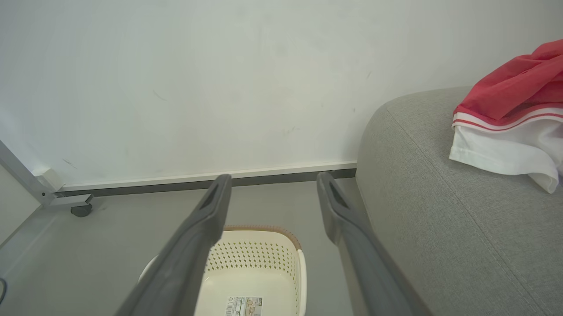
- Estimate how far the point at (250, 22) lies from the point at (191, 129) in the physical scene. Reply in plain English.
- Somewhere around 34.8 centimetres.
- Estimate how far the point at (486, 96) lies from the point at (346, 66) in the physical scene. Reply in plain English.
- Somewhere around 35.9 centimetres.
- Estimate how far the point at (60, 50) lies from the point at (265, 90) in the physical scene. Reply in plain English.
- Somewhere around 56.3 centimetres.
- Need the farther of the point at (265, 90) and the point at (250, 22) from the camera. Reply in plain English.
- Looks like the point at (265, 90).
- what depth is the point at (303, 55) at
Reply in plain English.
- Around 54.2 centimetres.
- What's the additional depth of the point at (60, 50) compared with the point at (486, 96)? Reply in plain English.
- 28.9 centimetres farther.
